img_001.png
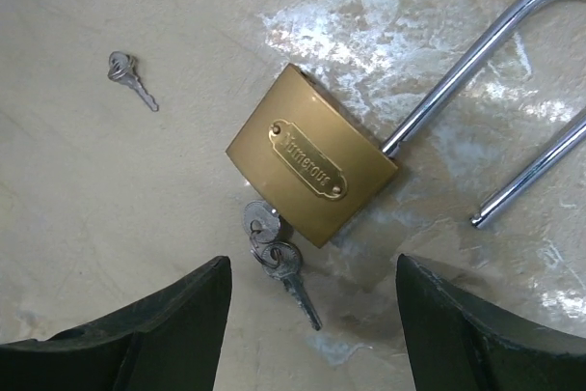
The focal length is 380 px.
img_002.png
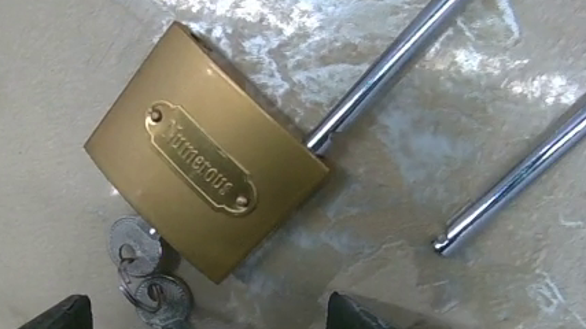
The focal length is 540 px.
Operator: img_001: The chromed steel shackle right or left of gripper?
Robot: right
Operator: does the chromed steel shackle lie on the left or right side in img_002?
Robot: right
